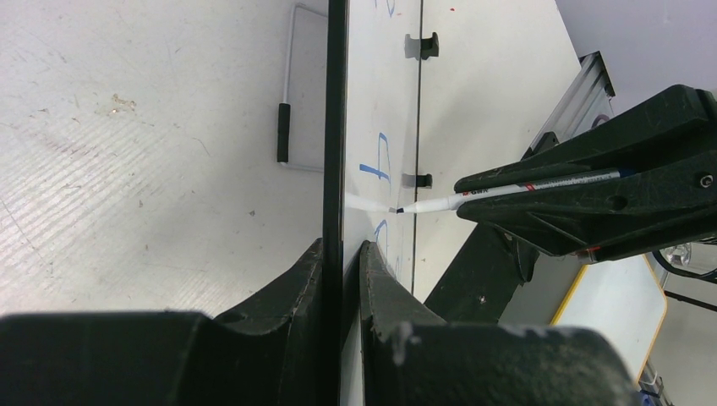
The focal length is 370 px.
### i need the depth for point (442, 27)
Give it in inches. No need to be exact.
about 17 in

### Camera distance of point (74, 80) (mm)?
about 250 mm

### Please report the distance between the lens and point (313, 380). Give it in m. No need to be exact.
about 0.10 m

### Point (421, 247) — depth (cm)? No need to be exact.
about 43 cm

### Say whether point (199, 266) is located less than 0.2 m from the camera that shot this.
no

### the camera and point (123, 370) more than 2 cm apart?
yes

